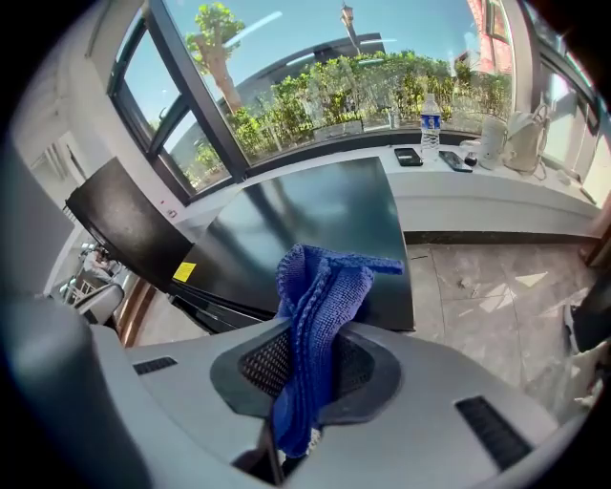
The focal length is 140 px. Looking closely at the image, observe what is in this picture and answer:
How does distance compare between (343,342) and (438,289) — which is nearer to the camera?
(343,342)

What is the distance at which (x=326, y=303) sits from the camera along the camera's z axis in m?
0.09

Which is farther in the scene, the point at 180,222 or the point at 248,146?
the point at 180,222

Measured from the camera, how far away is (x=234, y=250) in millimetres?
230

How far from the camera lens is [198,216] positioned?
2.831 ft

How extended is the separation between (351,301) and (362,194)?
18.1 centimetres

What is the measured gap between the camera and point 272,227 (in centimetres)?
23.4

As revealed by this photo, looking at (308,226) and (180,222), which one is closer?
(308,226)

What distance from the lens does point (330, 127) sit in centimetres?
61.4

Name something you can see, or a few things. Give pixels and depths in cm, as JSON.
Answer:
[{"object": "blue knitted cloth", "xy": [320, 297], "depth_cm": 9.0}]

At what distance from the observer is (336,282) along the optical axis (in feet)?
0.30

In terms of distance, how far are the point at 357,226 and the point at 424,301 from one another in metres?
0.57

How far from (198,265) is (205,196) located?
3.969ft

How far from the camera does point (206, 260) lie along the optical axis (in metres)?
0.24

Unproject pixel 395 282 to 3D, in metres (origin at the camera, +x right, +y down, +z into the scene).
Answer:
(0.076, 0.031, 0.115)

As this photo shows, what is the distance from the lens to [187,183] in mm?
1142

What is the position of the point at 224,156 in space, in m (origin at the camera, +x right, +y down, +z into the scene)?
(-0.511, -0.550, 0.722)

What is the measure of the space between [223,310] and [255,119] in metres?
0.96
